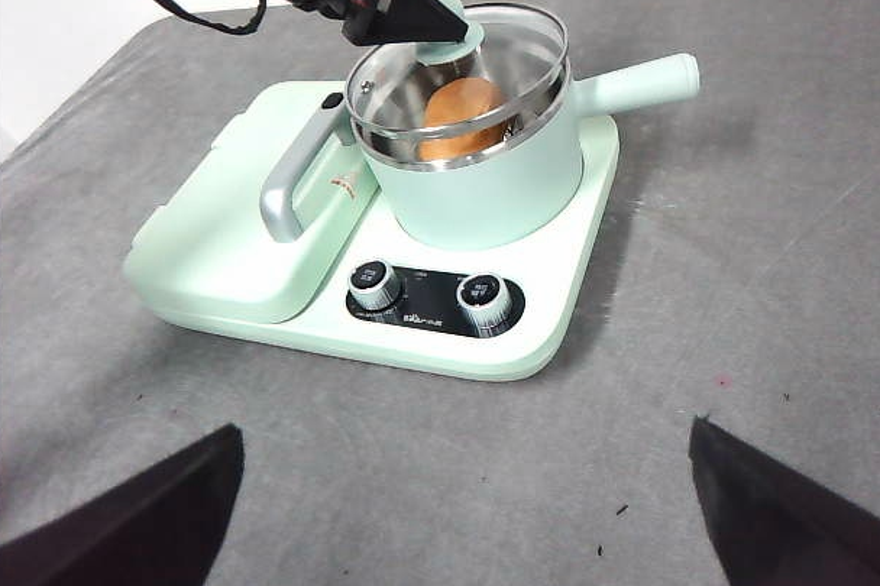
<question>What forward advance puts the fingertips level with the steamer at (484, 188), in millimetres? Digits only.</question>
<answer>317</answer>
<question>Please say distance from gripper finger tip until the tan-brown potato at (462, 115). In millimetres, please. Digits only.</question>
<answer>339</answer>
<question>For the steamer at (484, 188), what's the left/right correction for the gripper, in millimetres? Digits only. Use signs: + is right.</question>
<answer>+12</answer>
